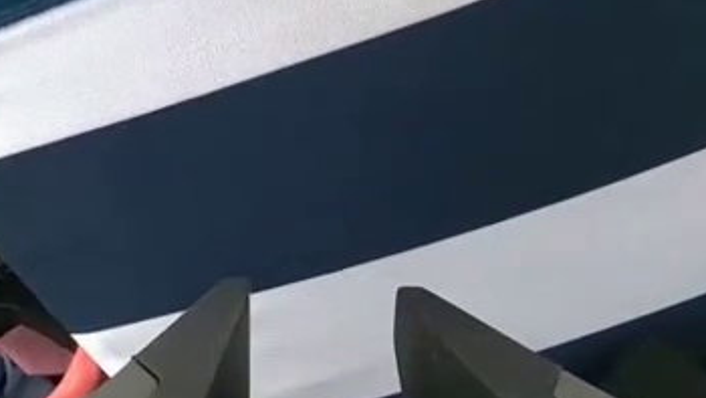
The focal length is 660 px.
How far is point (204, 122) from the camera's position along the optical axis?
0.493 feet

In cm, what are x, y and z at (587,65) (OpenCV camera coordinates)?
(5.5, -3.2, 16.3)

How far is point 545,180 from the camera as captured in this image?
0.601 ft

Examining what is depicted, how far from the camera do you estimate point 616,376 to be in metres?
0.213

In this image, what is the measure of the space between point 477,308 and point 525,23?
3.74 inches

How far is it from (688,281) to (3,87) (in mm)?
212

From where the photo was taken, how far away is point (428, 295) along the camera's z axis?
0.337ft

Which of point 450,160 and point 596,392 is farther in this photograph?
point 450,160

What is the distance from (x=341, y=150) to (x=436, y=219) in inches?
1.49

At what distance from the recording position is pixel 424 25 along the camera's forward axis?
0.145 m

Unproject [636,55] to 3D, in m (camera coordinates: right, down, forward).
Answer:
(0.066, -0.034, 0.165)

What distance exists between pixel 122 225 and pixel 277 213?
4.2cm

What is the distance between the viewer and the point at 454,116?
0.163 meters

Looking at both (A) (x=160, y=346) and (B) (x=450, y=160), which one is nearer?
(A) (x=160, y=346)

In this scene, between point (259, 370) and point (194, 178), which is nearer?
point (194, 178)

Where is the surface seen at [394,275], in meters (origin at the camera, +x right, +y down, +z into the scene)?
(0.011, 0.022, 0.195)

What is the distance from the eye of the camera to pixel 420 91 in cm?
15.6

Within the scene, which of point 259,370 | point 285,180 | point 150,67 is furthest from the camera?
point 259,370

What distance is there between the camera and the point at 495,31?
150 millimetres

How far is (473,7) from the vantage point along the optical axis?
0.475 feet

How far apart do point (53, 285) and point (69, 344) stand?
7.34 inches

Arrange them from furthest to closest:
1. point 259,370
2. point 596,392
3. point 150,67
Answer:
point 259,370, point 150,67, point 596,392

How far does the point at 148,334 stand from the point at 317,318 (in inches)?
2.09
